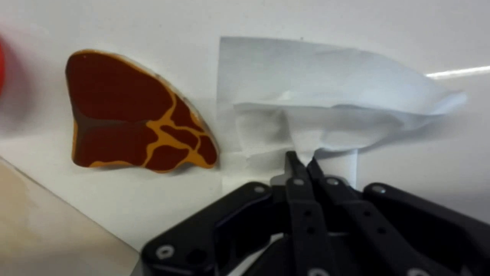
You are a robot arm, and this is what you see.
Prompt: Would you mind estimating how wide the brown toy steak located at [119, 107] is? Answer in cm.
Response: 7 centimeters

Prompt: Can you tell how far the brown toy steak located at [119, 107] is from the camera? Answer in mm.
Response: 152 millimeters

